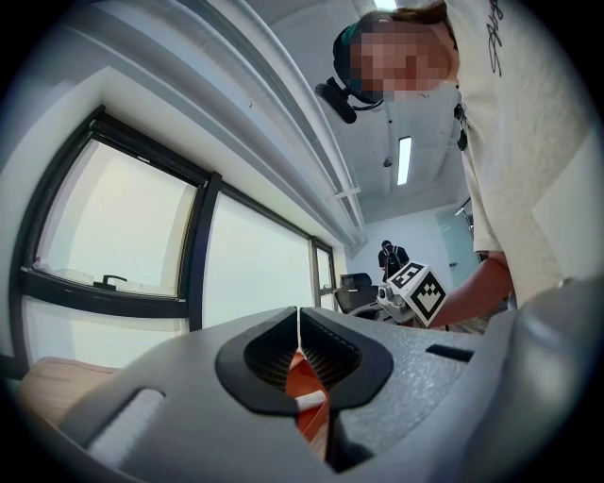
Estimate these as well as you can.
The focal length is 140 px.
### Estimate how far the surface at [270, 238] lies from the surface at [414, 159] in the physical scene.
Roughly 371.8 cm.

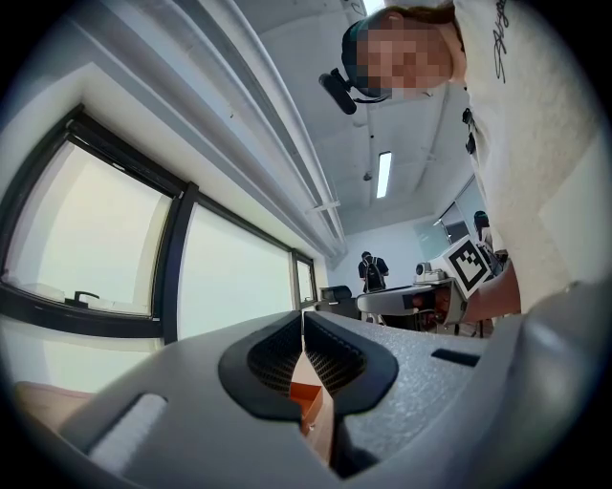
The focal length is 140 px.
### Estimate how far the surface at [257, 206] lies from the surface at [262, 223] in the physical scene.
Roughly 29.9 cm.

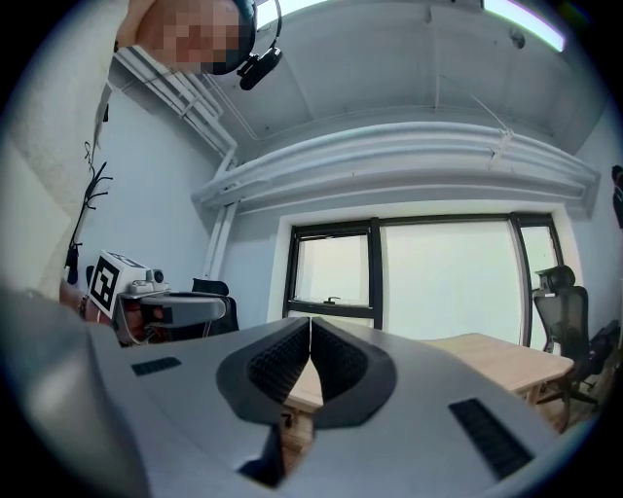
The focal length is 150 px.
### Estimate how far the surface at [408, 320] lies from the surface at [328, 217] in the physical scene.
Roughly 123.7 cm.

